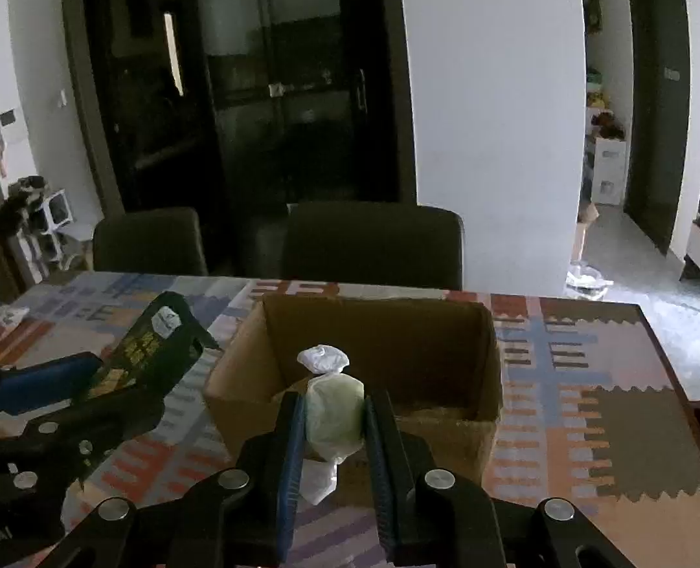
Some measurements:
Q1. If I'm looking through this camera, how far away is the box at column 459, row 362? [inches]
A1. Somewhere near 15.7 in.

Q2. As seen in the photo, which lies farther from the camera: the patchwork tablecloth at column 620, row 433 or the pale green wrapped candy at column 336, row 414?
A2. That would be the patchwork tablecloth.

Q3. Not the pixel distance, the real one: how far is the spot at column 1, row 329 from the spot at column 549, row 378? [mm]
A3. Somewhere around 1069 mm.

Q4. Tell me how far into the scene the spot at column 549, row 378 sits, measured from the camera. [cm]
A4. Close to 47.0 cm.

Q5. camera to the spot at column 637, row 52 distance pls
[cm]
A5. The depth is 220.4 cm.

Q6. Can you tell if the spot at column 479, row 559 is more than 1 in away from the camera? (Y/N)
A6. Y

